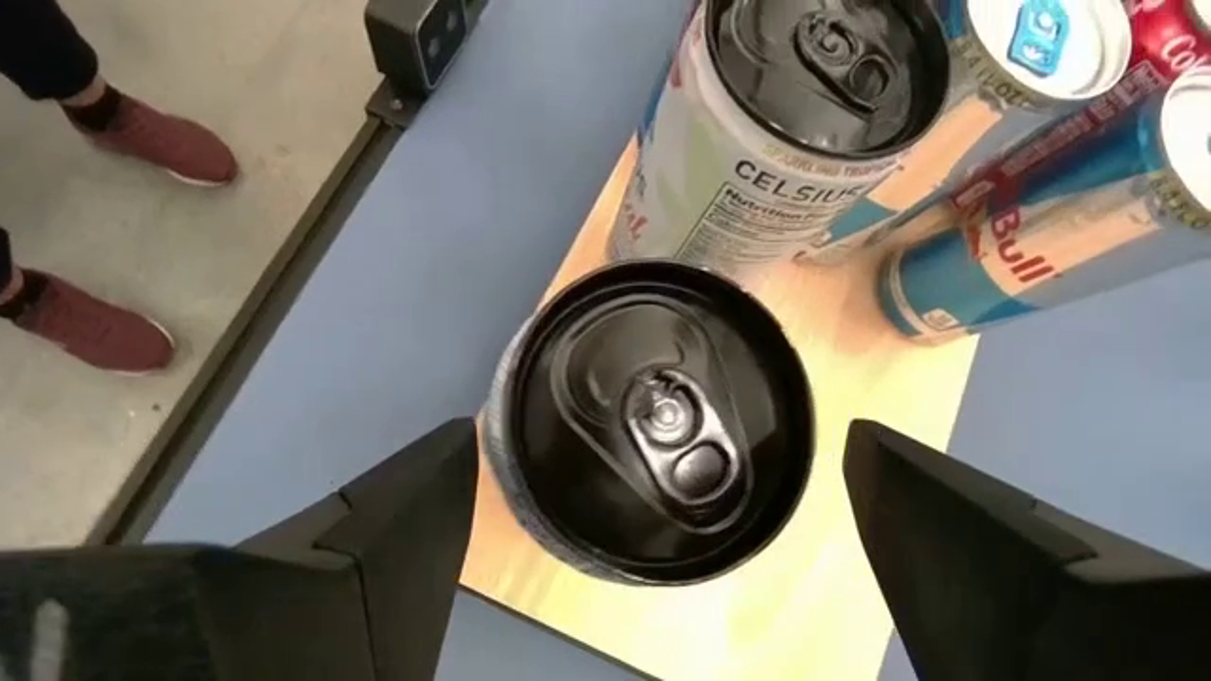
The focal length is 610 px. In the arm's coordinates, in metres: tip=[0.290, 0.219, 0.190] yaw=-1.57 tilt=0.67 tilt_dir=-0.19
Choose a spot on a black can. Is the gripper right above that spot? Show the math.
Black can: pixel (649, 432)
Going straight down, the gripper lands at: (674, 444)
Gap right in the picture ≈ -0.005 m
Gap up in the picture ≈ 0.001 m
Picture right, in the arm's axes = (cos(yaw), sin(yaw)) = (cos(-1.57), sin(-1.57)) = (0.001, -1.000)
Picture up, in the arm's axes = (-sin(yaw), cos(yaw)) = (1.000, 0.001)
Move = gap right × picture right + gap up × picture up = -0.005 × (0.001, -1.000) + 0.001 × (1.000, 0.001) = (0.001, 0.005) m
Goal = tip + move = (0.290, 0.219) + (0.001, 0.005) = (0.291, 0.224) m
Length of the move = √(0.001² + 0.005²) = 0.005 m
Lined up (within 0.02 m)? 0.005 < 0.02, so yes
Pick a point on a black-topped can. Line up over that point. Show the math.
Black-topped can: pixel (801, 97)
Going straight down, the gripper lands at: (674, 444)
Gap right in the picture ≈ 0.025 m
Gap up in the picture ≈ 0.069 m
Picture right, in the arm's axes = (cos(yaw), sin(yaw)) = (cos(-1.57), sin(-1.57)) = (0.001, -1.000)
Picture up, in the arm's axes = (-sin(yaw), cos(yaw)) = (1.000, 0.001)
Move = gap right × picture right + gap up × picture up = 0.025 × (0.001, -1.000) + 0.069 × (1.000, 0.001) = (0.069, -0.025) m
Goal = tip + move = (0.290, 0.219) + (0.069, -0.025) = (0.359, 0.194) m
Length of the move = √(0.069² + (-0.025)²) = 0.073 m
Already lined up (within 0.02 m)? 0.073 ≥ 0.02, so no
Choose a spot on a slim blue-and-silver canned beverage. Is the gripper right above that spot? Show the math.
Slim blue-and-silver canned beverage: pixel (1100, 224)
Going straight down, the gripper lands at: (674, 444)
Gap right in the picture ≈ 0.145 m
Gap up in the picture ≈ 0.076 m
Picture right, in the arm's axes = (cos(yaw), sin(yaw)) = (cos(-1.57), sin(-1.57)) = (0.001, -1.000)
Picture up, in the arm's axes = (-sin(yaw), cos(yaw)) = (1.000, 0.001)
Move = gap right × picture right + gap up × picture up = 0.145 × (0.001, -1.000) + 0.076 × (1.000, 0.001) = (0.076, -0.145) m
Goal = tip + move = (0.290, 0.219) + (0.076, -0.145) = (0.366, 0.074) m
Length of the move = √(0.076² + (-0.145)²) = 0.164 m
Lined up (within 0.02 m)? 0.164 ≥ 0.02, so no
